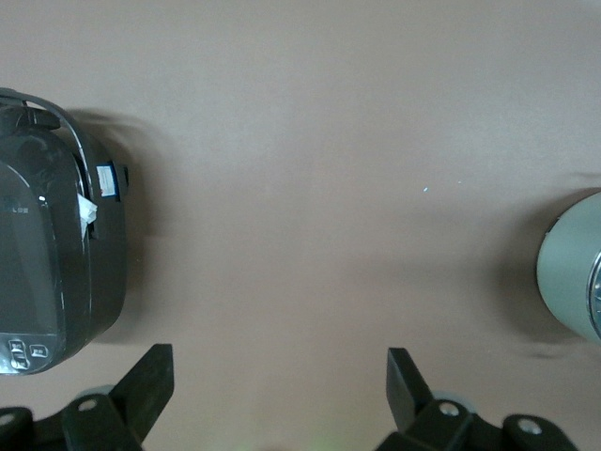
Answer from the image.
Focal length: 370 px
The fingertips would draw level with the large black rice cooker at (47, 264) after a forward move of 29.3 centimeters.
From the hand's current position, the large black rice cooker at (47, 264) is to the left.
